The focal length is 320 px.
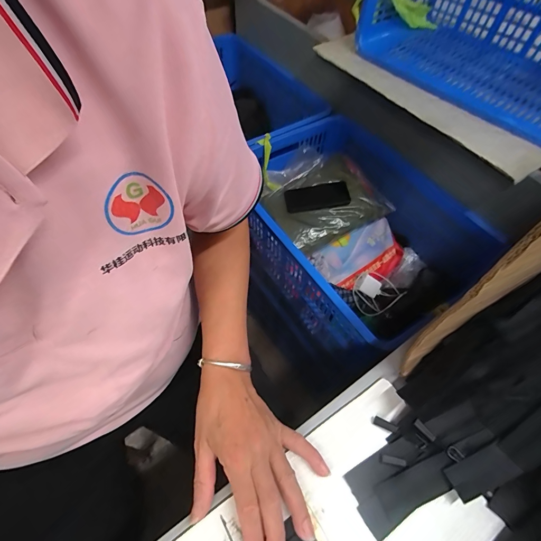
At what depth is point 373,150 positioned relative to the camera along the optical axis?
2.805 ft

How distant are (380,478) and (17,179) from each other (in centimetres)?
37.6

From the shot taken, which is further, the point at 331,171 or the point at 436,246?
the point at 331,171

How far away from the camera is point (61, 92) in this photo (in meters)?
0.15

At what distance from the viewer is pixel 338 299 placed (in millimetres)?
596

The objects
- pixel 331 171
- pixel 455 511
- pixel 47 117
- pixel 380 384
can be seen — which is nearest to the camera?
pixel 47 117

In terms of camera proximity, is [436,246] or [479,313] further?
[436,246]

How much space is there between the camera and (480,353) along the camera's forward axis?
0.32 m

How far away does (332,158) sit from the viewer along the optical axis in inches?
36.84

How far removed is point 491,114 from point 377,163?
26.1 cm

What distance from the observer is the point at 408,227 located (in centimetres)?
86.7

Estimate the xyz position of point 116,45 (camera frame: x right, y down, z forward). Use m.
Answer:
(-0.077, -0.112, 0.160)

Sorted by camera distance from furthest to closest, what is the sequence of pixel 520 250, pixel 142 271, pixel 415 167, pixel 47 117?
pixel 415 167 → pixel 142 271 → pixel 520 250 → pixel 47 117

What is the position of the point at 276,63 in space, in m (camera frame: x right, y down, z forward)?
(0.020, -0.676, 1.048)

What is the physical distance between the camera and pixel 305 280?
2.292 ft

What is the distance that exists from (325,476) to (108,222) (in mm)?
300

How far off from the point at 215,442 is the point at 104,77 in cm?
30.3

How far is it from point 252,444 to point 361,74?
79.3cm

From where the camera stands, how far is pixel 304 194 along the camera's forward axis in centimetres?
86.7

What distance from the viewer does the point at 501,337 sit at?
0.30 meters

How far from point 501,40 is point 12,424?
1189mm

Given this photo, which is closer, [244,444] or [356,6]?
[244,444]

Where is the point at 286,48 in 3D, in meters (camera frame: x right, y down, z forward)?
(0.049, -0.698, 1.012)
